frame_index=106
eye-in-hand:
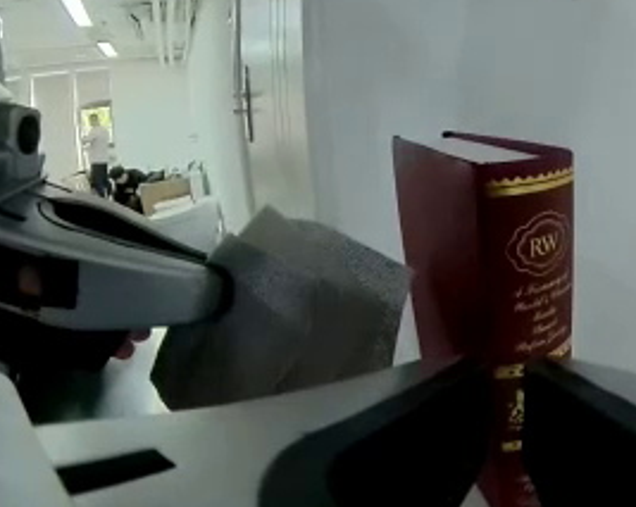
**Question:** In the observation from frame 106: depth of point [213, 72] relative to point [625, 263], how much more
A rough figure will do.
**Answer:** about 241 cm

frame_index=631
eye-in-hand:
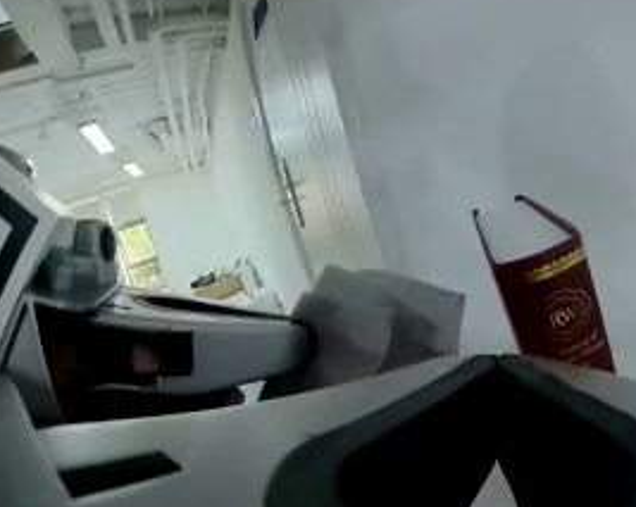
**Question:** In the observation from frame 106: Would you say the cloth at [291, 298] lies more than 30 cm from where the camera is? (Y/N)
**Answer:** N

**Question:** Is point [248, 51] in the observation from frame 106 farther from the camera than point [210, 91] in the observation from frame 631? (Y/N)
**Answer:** N

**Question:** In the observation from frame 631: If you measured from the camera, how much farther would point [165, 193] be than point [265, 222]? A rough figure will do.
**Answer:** about 344 cm

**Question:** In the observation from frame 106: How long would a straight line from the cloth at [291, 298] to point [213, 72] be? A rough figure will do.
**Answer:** about 291 cm

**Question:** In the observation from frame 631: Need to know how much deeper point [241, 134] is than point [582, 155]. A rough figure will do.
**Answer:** about 233 cm

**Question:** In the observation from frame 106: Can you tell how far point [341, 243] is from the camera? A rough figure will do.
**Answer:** about 20 cm

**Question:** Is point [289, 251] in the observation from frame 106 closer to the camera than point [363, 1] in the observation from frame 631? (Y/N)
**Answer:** Y

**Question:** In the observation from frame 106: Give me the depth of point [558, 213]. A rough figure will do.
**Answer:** about 10 cm

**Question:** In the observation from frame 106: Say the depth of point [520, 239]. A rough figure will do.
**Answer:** about 10 cm

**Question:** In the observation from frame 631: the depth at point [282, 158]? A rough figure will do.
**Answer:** about 178 cm

